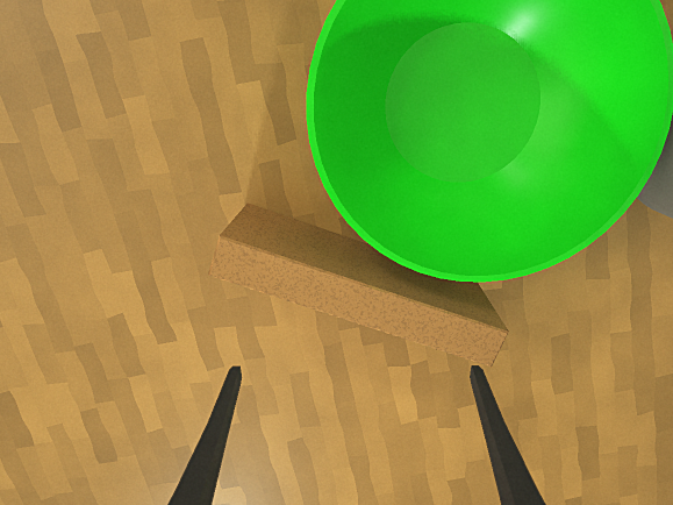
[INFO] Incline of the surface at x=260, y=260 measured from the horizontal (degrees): 0
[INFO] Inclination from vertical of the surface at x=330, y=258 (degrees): 0
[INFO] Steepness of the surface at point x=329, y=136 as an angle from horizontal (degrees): 65
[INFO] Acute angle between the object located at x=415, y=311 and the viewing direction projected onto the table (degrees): 75
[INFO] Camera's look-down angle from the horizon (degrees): 71
